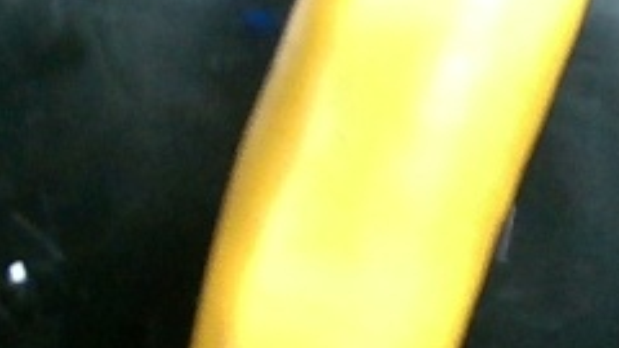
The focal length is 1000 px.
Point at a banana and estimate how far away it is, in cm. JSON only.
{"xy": [442, 1], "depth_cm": 11.9}
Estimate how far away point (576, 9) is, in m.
0.12
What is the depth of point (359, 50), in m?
0.12
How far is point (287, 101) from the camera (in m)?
0.12
